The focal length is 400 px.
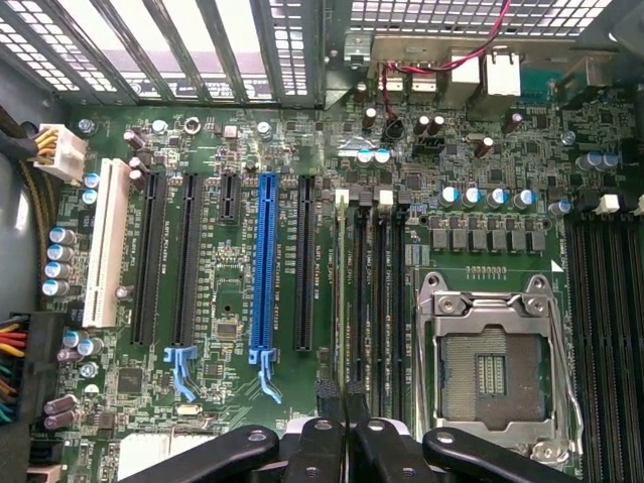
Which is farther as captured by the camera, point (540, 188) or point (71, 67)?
point (540, 188)

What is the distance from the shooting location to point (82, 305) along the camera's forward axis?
206 mm

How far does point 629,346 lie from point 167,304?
0.242 meters

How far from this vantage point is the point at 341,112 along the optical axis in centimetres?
22.8

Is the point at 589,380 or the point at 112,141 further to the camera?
the point at 112,141

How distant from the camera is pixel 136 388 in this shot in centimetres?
20.1

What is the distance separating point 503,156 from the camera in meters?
0.224

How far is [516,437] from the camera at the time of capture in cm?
19.3

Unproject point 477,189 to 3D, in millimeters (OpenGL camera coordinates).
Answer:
(86, 29, -220)

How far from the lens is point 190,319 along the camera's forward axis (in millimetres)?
206

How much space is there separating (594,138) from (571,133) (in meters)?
0.013

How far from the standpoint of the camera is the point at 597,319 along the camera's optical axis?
0.206 metres

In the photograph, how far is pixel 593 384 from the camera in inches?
7.89

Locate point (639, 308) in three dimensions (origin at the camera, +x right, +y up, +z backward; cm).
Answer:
(16.8, -3.5, -20.7)

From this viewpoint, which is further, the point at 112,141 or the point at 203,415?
the point at 112,141

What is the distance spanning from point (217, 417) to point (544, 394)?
16.7 centimetres

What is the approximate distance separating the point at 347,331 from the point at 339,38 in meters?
0.148

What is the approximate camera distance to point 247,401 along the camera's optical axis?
0.656 ft

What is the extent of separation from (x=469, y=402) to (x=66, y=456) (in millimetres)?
204

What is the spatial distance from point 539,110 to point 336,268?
15.0 centimetres

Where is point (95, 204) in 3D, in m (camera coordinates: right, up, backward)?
(-0.124, 0.020, -0.216)
